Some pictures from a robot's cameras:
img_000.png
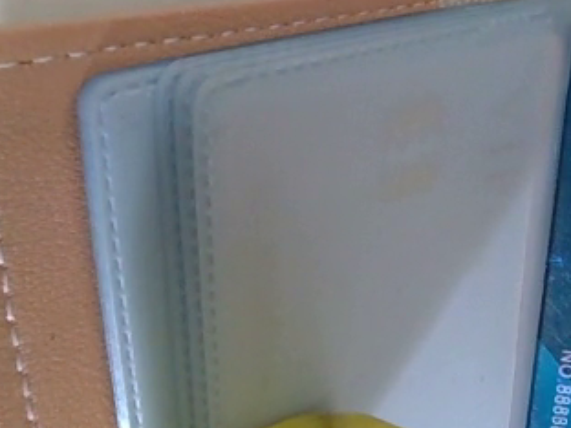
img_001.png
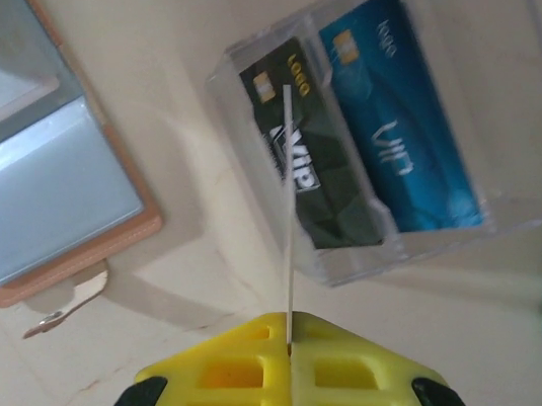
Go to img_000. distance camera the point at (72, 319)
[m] 0.072 m
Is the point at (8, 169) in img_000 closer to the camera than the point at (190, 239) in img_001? yes
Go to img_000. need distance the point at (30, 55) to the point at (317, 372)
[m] 0.050 m
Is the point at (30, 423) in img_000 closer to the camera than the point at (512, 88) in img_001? yes
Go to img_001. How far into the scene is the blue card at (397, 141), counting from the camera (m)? 0.143 m
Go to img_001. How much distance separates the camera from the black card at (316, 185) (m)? 0.160 m
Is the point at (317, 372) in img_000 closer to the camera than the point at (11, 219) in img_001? yes
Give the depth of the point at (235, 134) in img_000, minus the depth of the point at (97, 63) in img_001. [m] -0.123 m
